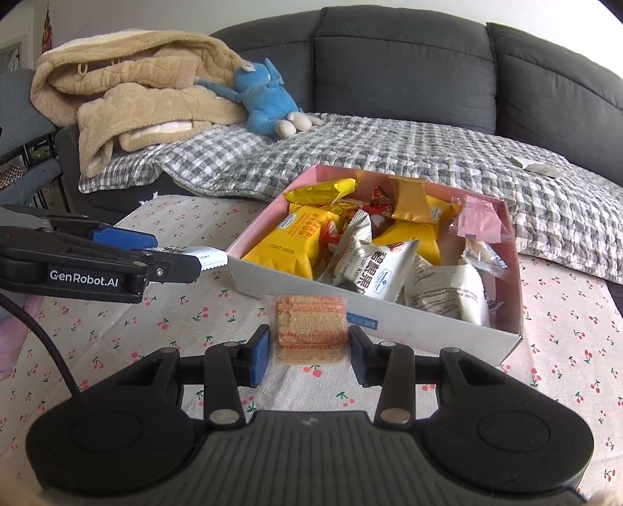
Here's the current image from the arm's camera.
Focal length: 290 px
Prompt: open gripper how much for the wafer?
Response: about 1.4 in

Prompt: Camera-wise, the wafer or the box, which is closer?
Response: the wafer

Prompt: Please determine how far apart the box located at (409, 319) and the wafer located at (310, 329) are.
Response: about 3.7 in

